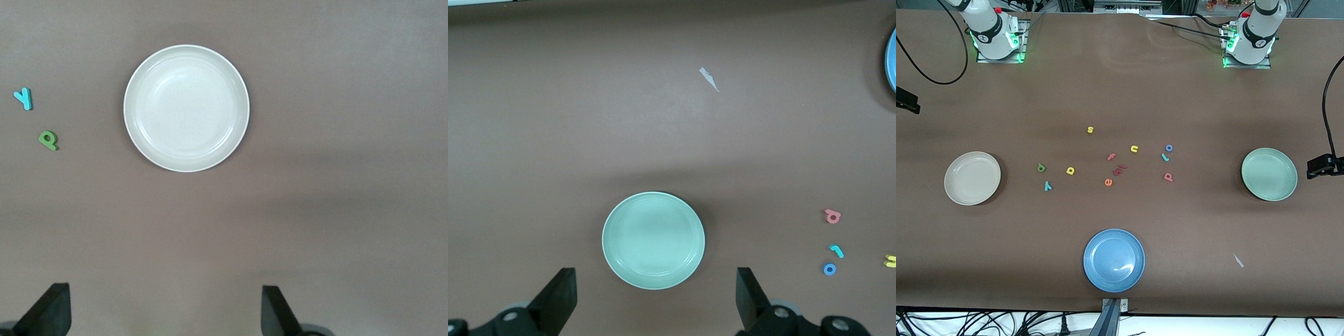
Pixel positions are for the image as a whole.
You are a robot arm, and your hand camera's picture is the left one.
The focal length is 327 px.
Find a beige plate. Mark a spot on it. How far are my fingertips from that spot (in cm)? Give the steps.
Where the fingertips would meet: at (168, 292), depth ≈ 16.4 cm
Beige plate: at (187, 108), depth ≈ 52.9 cm
Ahead = object depth − fingertip depth = 52.9 − 16.4 = 36.5 cm
Right of the fingertips ≈ 0.5 cm
Down from the fingertips ≈ -16.6 cm
Distance = √(ahead² + right² + down²) = √(36.5² + 0.5² + (-16.6)²) = 40.1 cm
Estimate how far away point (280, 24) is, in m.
0.499
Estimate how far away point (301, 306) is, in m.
0.644
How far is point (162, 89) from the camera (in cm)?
51.9
